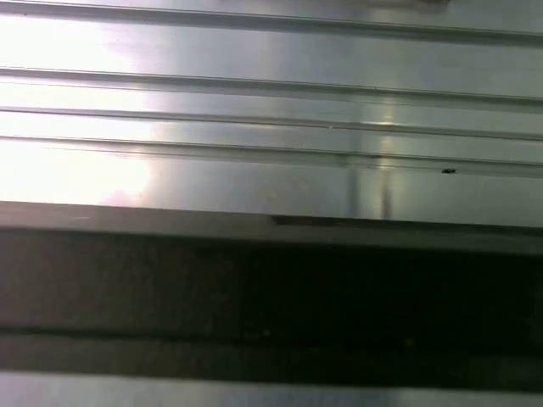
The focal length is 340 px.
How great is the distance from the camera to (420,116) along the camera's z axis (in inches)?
8.26

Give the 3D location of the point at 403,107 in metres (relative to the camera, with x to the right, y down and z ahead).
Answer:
(0.084, -0.062, 0.209)

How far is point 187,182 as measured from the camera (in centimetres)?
21.0

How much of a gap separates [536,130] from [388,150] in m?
0.096

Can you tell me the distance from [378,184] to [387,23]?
3.85 inches

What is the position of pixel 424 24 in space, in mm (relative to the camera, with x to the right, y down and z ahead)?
(94, -112, 203)

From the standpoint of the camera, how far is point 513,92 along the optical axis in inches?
8.21

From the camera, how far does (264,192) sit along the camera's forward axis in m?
0.211

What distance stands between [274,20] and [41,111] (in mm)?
152

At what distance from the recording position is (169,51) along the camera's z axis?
0.201 metres

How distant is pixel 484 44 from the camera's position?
0.207m

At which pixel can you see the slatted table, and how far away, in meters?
(272, 109), 0.208 meters

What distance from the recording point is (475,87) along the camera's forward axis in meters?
0.208

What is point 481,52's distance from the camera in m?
0.207
